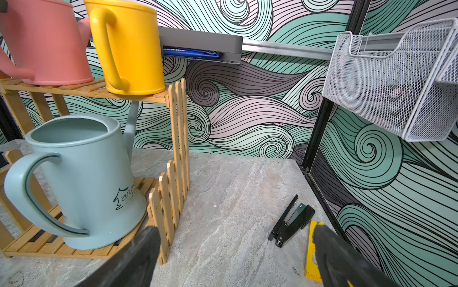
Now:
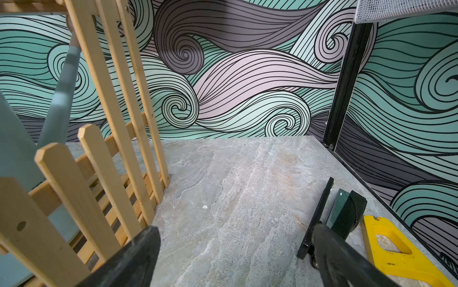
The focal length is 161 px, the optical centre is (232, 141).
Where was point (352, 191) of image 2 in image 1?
[307, 205]
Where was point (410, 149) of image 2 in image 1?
[349, 181]
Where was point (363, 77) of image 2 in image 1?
[330, 125]
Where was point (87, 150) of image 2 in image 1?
[169, 173]
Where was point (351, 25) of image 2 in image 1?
hidden
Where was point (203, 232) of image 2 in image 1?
[214, 221]
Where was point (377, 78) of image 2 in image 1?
[337, 129]
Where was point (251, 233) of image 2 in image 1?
[243, 224]
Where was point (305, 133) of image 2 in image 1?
[289, 157]
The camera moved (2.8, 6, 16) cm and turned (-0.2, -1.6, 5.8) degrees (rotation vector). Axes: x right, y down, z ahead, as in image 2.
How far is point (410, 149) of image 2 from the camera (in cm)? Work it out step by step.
Same point in image 1: (349, 181)
Lens distortion: small
Corrected for the turn = (349, 181) rotated by (0.2, 1.6, -5.8) degrees = (359, 169)
Disparity in x = 359 - 410 = -51 px
Pixels from centre = 359 - 232 = 127 px
Depth = (focal length · move right - pixels from centre · move ahead) / disparity = (161 · 2.8 - 127 · 16) / (-51) = (450.8 - 2032) / (-51) = -1581.2 / (-51) = 31.0 cm
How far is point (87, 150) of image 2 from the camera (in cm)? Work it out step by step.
Same point in image 1: (169, 173)
Lens distortion: small
Corrected for the turn = (169, 173) rotated by (0.2, 1.6, -5.8) degrees = (178, 178)
Disparity in x = 178 - 87 = 91 px
Pixels from centre = 178 - 232 = -54 px
Depth = (focal length · move right - pixels from centre · move ahead) / disparity = (161 · 2.8 - (-54) · 16) / 91 = (450.8 - (-864)) / 91 = 1314.8 / 91 = 14.4 cm
